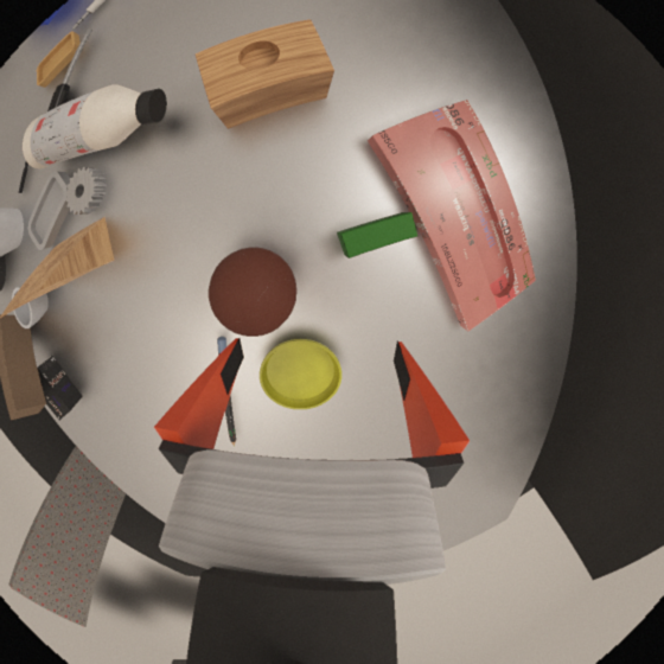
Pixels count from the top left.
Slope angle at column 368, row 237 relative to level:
0 degrees
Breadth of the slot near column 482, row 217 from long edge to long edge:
0.037 meters
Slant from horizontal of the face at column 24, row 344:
90 degrees
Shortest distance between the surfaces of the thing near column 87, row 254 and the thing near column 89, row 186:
0.010 meters
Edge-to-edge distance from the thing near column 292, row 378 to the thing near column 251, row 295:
0.027 meters
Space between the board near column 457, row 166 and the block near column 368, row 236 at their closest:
0.007 meters
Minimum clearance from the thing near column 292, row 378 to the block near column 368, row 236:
0.080 meters
